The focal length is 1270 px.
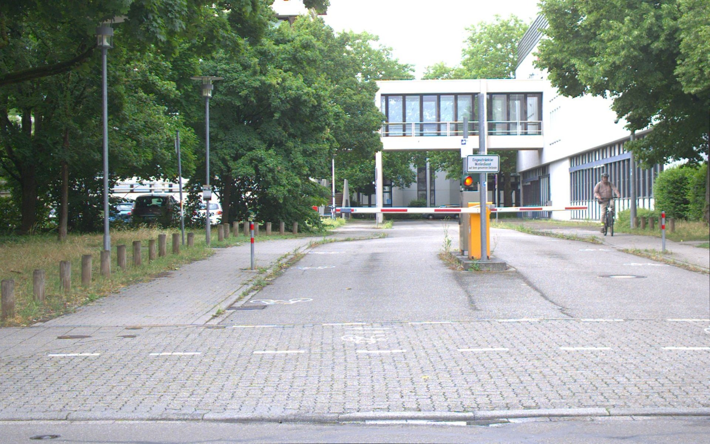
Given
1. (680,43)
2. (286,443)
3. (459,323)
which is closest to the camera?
(286,443)

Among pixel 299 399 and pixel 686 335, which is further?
pixel 686 335

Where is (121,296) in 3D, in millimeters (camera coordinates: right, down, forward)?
(-3317, 1131, 18193)

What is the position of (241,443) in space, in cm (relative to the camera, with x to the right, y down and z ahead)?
(-73, 147, 828)

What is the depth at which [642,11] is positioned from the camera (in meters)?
33.7

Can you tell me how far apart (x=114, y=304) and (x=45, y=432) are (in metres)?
8.46

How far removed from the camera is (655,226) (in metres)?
39.6

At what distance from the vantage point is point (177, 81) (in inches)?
1592

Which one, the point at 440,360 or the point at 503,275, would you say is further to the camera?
the point at 503,275

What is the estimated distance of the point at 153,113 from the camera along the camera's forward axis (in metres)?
38.9

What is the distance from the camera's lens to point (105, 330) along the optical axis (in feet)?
47.9

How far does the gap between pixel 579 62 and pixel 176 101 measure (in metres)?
13.6

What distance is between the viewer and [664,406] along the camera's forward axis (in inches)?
386

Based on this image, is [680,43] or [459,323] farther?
[680,43]

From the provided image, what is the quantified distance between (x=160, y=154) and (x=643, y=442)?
31.9 m

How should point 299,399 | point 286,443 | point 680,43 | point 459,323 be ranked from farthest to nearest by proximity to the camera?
point 680,43 → point 459,323 → point 299,399 → point 286,443

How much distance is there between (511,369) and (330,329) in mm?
3542

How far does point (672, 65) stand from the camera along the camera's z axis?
3692 centimetres

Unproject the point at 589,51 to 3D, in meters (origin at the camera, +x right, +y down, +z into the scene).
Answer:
(7.30, -5.09, 39.04)

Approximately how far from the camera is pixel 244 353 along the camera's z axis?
12.5 m

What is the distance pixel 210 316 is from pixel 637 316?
5.24 meters

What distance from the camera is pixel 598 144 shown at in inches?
2711

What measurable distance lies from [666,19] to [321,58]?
47.6ft
